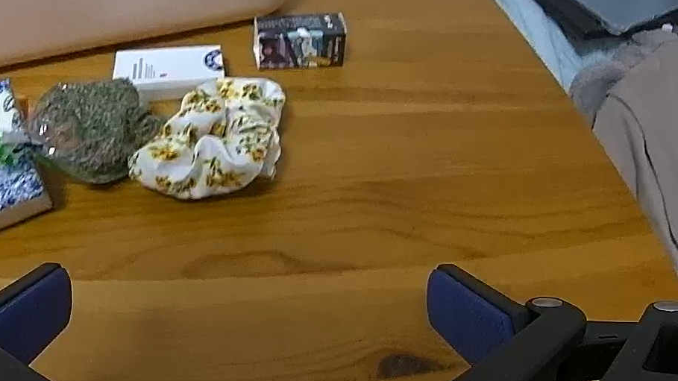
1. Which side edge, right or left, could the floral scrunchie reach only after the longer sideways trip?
Right
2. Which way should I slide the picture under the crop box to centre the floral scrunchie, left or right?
Right
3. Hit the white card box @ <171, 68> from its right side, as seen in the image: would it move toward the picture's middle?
No
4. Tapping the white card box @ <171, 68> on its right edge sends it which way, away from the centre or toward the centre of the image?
Away from the centre
